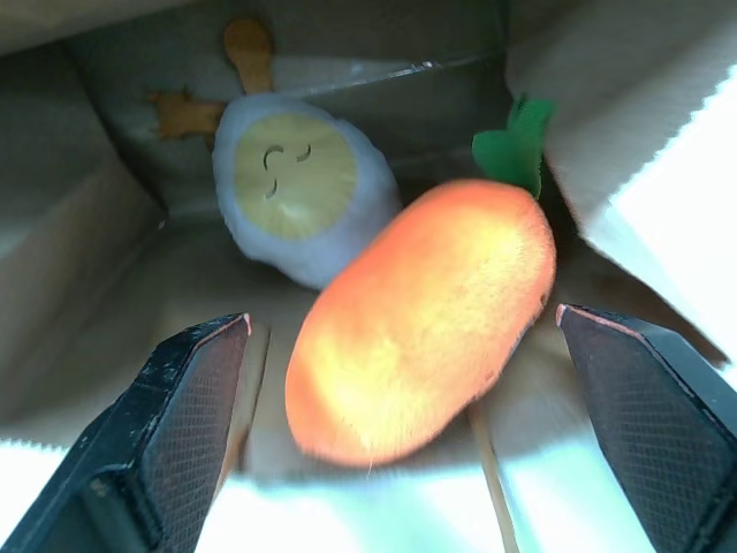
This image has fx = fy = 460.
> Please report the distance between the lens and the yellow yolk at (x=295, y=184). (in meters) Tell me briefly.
About 0.159 m.
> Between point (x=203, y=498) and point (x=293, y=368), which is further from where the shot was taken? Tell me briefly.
Looks like point (x=293, y=368).
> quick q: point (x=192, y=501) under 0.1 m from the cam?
Yes
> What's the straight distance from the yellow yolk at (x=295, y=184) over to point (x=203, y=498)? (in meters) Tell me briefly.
Around 0.108 m, point to point.
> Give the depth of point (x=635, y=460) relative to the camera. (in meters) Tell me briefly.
About 0.075 m from the camera.
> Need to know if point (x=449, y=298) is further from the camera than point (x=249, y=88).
No
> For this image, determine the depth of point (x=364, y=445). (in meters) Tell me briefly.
Roughly 0.106 m from the viewpoint.
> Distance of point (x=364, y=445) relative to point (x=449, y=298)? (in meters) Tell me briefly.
Straight line: 0.039 m.
